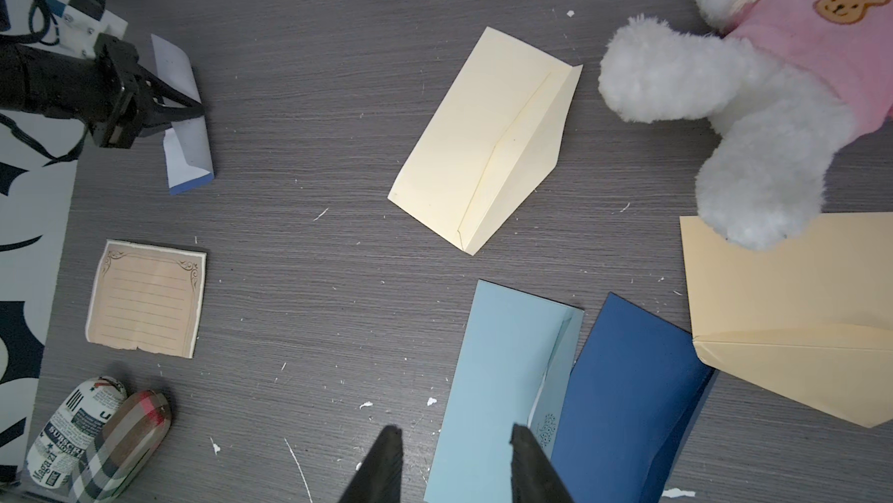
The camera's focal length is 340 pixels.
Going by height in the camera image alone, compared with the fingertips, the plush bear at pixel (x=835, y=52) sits higher.
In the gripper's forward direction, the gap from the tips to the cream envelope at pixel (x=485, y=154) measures 12 inches.
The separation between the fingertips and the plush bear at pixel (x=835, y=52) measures 14 inches.
